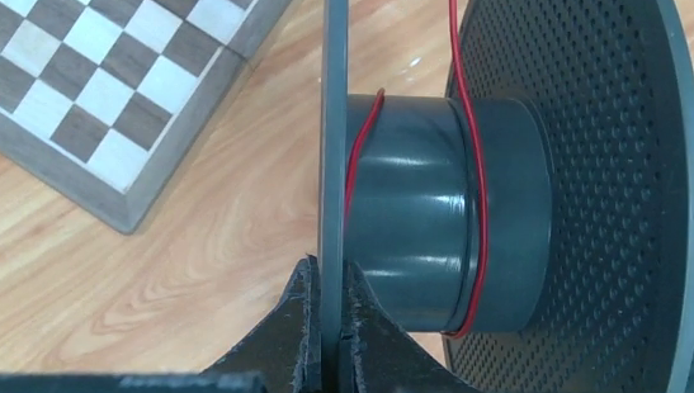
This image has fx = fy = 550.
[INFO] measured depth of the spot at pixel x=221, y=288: 38.6 centimeters
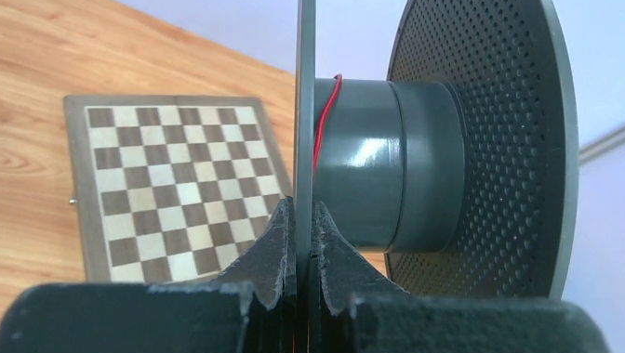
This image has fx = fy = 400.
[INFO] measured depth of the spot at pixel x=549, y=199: 10.6 centimeters
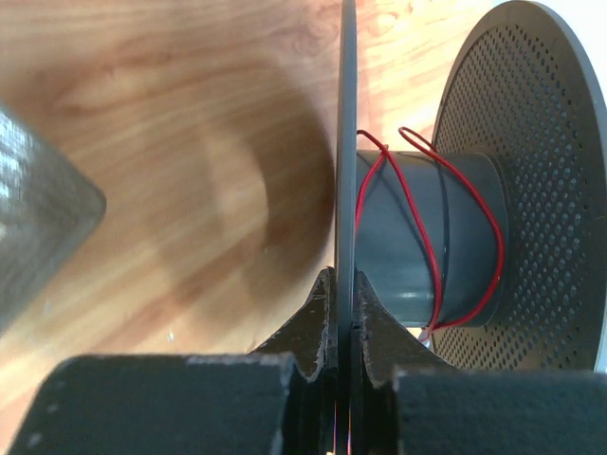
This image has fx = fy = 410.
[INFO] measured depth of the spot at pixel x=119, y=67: 15.2 centimeters
